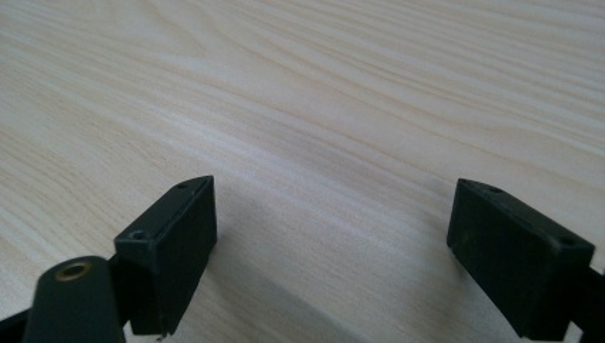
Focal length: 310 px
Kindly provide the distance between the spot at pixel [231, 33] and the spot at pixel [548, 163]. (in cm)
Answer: Best guess: 14.9 centimetres.
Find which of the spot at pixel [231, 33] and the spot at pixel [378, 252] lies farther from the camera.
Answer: The more distant is the spot at pixel [231, 33].
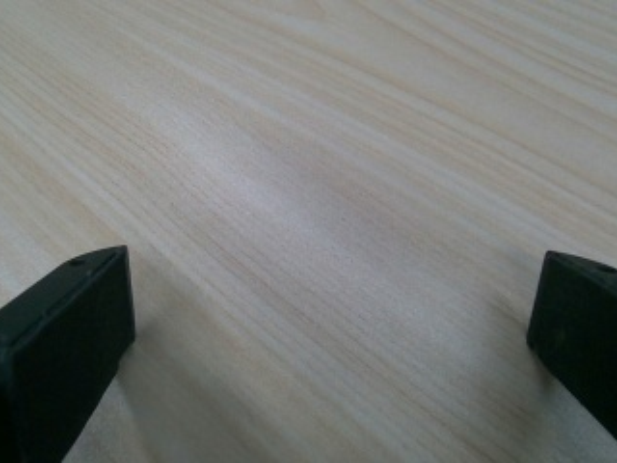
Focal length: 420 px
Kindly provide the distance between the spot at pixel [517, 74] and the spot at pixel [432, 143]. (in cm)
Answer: Best guess: 4.4 centimetres.
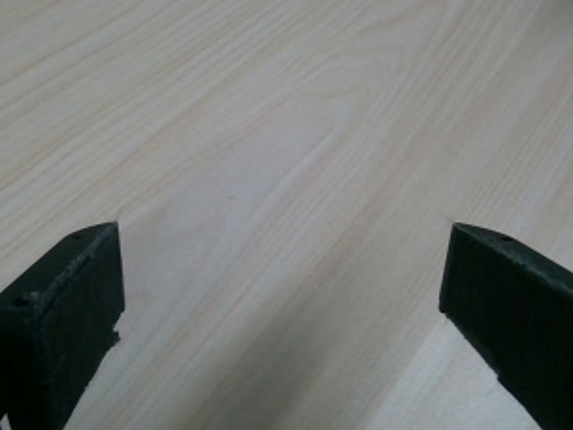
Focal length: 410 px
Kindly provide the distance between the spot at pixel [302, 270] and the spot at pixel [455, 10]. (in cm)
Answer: Best guess: 18.9 centimetres.
